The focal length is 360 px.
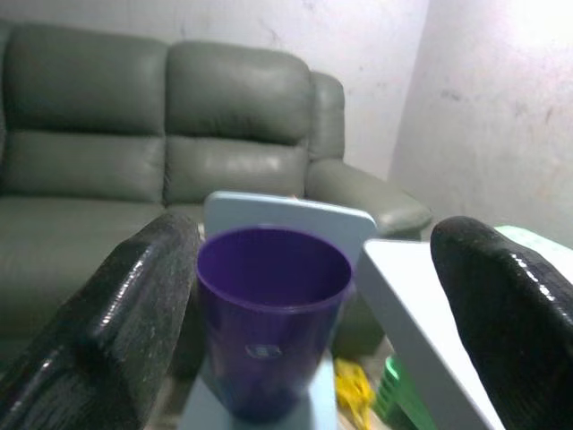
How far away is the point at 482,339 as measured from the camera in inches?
3.06

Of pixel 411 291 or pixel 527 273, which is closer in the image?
pixel 527 273

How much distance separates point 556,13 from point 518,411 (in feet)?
4.280

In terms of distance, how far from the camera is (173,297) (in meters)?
0.081

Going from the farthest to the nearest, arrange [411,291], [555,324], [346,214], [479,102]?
1. [479,102]
2. [346,214]
3. [411,291]
4. [555,324]

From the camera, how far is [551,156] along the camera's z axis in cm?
97.5

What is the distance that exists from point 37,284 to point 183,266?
92.4 cm

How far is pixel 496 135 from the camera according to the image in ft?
3.824

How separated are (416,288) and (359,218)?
0.515m

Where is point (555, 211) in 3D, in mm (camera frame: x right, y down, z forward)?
(722, -1, 955)

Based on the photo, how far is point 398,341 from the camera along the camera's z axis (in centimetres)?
30.1

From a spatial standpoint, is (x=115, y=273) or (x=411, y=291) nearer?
(x=115, y=273)

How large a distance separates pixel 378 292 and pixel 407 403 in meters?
0.743

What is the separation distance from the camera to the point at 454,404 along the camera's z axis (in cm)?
23.2

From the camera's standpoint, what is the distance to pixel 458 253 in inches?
3.39

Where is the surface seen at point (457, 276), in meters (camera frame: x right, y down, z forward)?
(0.042, 0.016, 0.088)

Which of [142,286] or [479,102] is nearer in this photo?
[142,286]

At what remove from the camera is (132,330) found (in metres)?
0.062

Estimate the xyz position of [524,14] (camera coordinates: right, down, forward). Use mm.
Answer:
(731, -601, 1093)

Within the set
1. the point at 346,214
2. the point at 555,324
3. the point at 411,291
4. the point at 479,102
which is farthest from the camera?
the point at 479,102

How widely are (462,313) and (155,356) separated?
7.0 cm

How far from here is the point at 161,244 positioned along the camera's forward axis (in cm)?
7.6

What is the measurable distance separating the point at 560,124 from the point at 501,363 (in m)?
1.163
